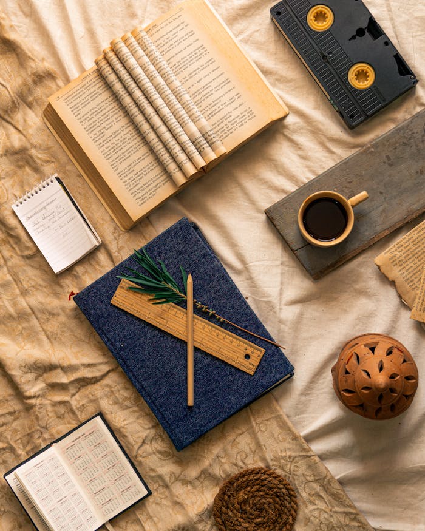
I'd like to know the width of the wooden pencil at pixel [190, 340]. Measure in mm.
That'd be about 6 millimetres.
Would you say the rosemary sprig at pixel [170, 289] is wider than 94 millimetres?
No.
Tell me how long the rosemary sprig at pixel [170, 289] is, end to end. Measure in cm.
I'd guess 22 centimetres.
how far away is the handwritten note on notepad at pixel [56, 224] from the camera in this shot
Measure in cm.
Depth: 111 centimetres.
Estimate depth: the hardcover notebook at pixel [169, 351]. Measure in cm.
Roughly 108 centimetres from the viewpoint.
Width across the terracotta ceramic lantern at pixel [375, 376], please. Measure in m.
Maybe 0.11 metres.
